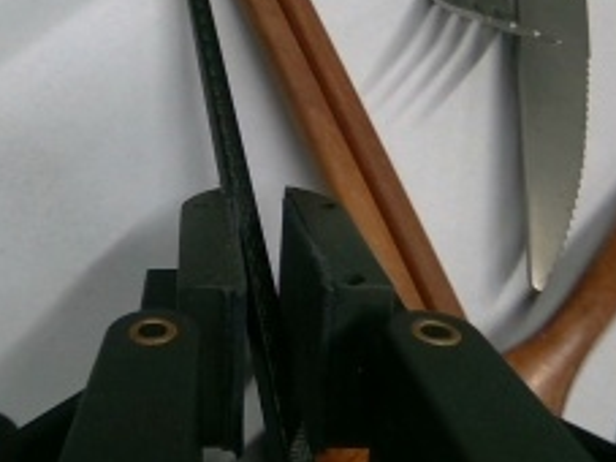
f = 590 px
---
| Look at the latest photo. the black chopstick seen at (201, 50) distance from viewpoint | 5.3 in |
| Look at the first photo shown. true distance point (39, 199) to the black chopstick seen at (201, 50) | 2.1 in |
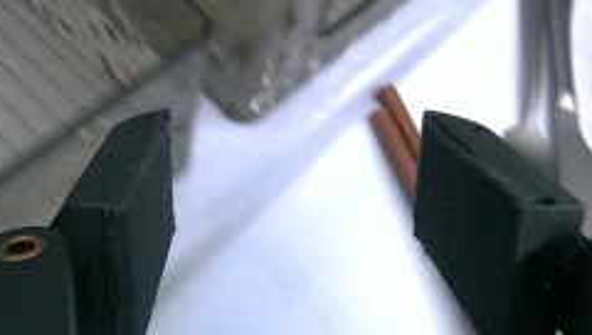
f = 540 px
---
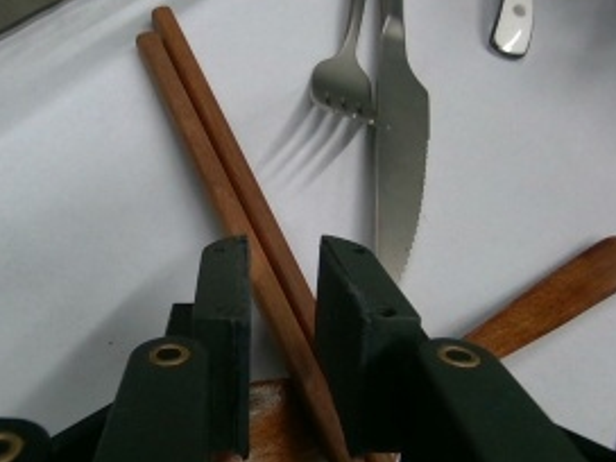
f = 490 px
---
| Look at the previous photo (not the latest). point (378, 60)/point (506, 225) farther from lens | Point (378, 60) |
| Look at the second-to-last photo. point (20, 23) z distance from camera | 8.8 in |
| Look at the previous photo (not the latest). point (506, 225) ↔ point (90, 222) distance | 2.2 in |
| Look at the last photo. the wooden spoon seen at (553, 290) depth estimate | 6.6 in |
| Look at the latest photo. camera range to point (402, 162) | 6.8 in |
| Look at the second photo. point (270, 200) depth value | 8.5 in |
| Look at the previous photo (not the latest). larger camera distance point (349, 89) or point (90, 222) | Point (349, 89) |
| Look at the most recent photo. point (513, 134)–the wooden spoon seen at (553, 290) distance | 2.8 in |
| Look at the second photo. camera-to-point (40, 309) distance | 2.2 in |
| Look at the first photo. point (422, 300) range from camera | 4.3 in |
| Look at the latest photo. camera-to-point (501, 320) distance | 6.1 in |
